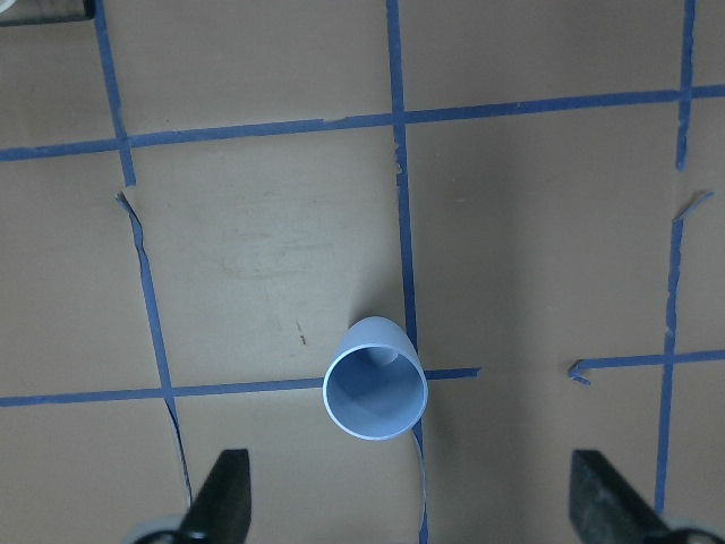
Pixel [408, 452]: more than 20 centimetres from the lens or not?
yes
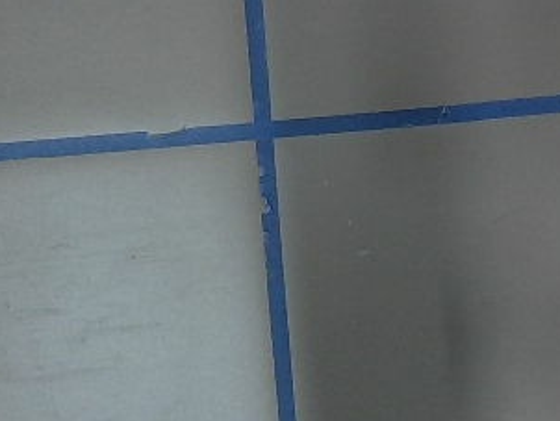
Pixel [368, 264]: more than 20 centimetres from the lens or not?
yes
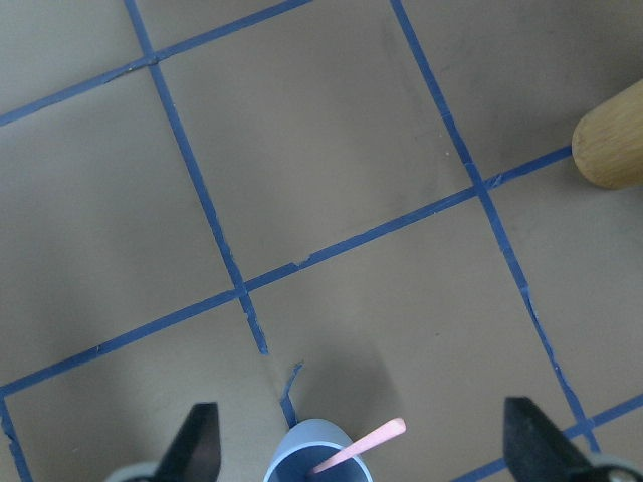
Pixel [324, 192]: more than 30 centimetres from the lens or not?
yes
